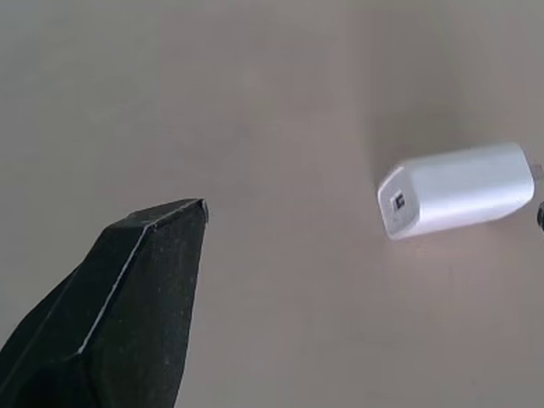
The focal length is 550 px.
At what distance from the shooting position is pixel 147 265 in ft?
0.25

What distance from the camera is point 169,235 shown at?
8.6 centimetres

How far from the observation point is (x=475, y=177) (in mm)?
193

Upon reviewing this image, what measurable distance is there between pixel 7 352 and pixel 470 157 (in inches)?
6.72

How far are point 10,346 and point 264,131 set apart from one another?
175mm

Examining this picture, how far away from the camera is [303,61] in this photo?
24.5 centimetres

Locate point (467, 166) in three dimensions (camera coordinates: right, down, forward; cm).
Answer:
(7.2, -1.4, 19.4)

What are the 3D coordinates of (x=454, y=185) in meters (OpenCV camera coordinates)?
(0.066, -0.007, 0.191)

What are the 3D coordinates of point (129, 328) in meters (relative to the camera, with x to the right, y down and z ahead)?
(-0.017, 0.015, 0.070)

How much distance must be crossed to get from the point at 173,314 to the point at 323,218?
0.14 metres

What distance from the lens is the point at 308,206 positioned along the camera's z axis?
0.22 m

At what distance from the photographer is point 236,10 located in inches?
9.73

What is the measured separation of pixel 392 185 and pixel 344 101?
5.6cm

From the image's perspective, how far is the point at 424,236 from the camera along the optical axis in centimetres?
22.4

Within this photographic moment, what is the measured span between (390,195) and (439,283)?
0.138 feet

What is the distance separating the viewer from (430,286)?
0.21m

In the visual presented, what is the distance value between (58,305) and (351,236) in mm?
163

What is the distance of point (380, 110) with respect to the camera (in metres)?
0.24
